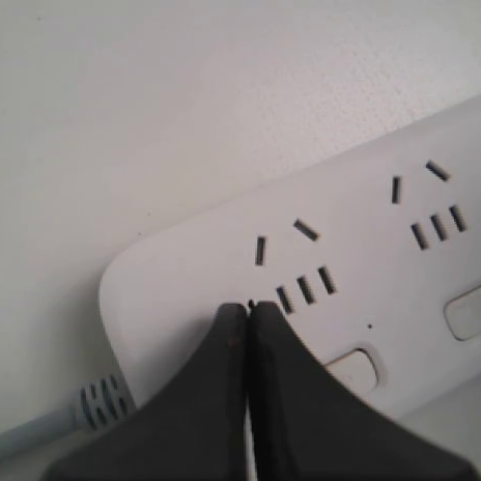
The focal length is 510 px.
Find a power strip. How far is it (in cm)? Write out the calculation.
Location: (415, 254)
Opposite edges: (326, 162), (427, 401)
Size in pixels = √((427 - 326)² + (401 - 162)²) = 259 px
Actual size ≈ 7.0 cm
Depth = focal length × actual size / size in pixels = 510 × 7.0 / 259 = 13.8 cm
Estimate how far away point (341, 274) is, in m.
0.14
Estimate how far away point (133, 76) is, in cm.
16.0
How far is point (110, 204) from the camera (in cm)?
15.4
